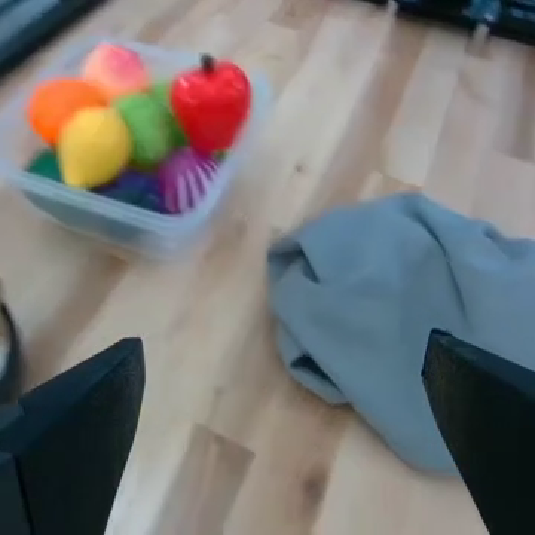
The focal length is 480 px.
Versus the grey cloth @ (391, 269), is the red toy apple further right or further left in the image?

left

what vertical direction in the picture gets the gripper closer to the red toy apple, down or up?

up

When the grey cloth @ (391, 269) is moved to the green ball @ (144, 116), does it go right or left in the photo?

left

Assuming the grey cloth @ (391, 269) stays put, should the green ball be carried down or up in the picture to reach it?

down

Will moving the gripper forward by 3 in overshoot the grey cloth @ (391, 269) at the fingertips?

no

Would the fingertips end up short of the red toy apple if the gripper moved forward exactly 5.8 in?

yes

